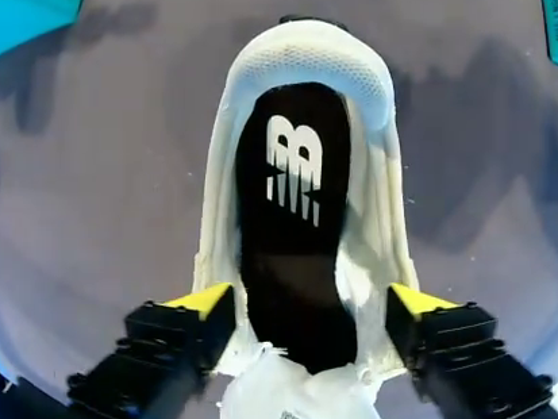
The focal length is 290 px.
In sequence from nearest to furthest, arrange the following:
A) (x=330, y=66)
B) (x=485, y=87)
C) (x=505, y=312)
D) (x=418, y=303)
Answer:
(x=330, y=66)
(x=418, y=303)
(x=485, y=87)
(x=505, y=312)

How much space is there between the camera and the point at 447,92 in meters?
0.162

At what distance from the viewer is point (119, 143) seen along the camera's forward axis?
17.9 cm

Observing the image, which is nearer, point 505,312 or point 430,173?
point 430,173

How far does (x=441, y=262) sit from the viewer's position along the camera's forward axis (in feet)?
0.675

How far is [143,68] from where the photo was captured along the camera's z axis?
0.162 meters

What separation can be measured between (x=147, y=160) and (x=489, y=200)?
0.266 meters

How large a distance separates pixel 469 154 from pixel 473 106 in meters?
0.038

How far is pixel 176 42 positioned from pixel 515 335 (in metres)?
0.474

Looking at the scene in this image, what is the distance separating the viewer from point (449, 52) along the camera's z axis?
15.2cm

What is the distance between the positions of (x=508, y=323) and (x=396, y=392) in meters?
0.158

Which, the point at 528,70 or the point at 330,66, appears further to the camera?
the point at 528,70

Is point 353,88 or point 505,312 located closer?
point 353,88

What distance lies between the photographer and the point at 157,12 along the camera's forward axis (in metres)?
0.149

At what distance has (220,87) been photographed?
0.166m

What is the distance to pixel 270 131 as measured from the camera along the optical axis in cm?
13.7

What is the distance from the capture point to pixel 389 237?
0.342 feet

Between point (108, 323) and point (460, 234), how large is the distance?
33.6 centimetres

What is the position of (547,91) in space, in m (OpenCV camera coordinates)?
(0.242, -0.102, 0.153)

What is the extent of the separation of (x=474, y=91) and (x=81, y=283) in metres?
0.377

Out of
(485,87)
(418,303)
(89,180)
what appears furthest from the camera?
(89,180)

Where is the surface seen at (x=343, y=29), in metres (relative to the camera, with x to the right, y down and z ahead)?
(0.038, -0.113, 0.149)

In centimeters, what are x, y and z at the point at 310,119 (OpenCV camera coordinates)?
(1.5, -4.3, 13.2)
